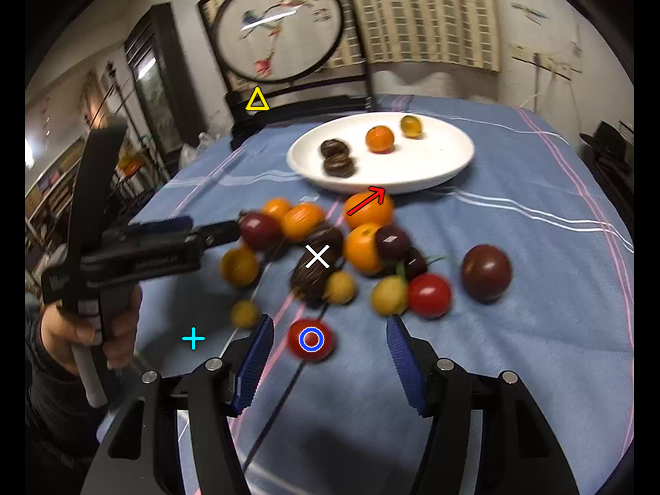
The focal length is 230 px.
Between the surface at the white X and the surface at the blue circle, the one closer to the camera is the surface at the blue circle.
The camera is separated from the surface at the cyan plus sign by 0.18 metres.
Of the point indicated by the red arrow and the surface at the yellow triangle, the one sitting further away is the surface at the yellow triangle.
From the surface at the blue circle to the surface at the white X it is 0.06 metres.
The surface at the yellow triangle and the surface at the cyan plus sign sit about 0.54 metres from each other.
